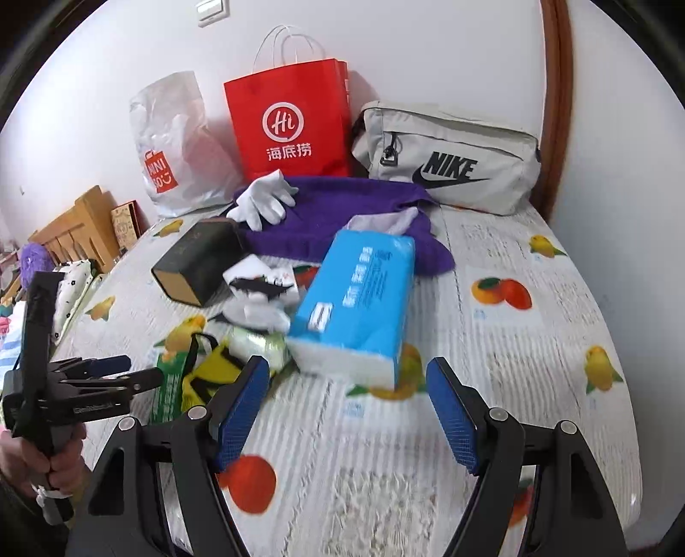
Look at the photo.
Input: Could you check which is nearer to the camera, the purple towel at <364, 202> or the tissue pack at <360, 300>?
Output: The tissue pack
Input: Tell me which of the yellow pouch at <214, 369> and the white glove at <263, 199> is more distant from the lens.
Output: The white glove
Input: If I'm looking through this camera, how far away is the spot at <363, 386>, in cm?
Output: Approx. 22.2 cm
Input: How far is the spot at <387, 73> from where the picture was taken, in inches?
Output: Approx. 16.7 in
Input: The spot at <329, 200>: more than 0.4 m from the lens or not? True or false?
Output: True
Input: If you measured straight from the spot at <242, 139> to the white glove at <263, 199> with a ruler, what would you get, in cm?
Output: Approx. 18.6 cm
